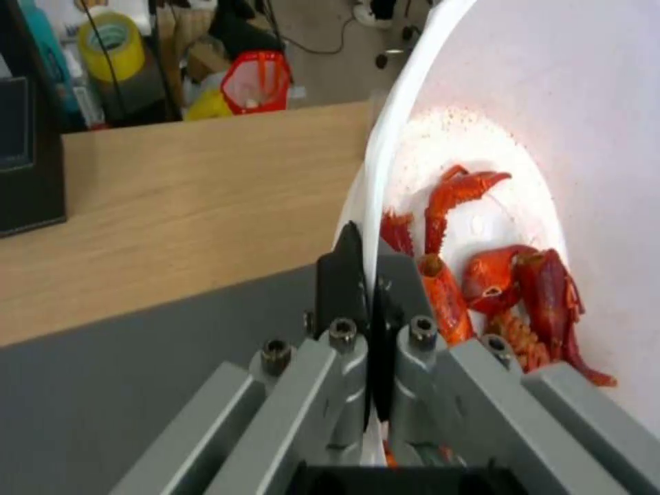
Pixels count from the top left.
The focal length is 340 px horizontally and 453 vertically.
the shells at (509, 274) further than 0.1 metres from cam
Yes
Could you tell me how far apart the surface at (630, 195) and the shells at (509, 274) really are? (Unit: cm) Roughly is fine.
8
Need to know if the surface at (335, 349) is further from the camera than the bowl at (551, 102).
No
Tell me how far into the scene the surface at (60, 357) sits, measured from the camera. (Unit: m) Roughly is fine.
0.40
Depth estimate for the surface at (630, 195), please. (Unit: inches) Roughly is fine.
8
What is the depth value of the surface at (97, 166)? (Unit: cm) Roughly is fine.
52
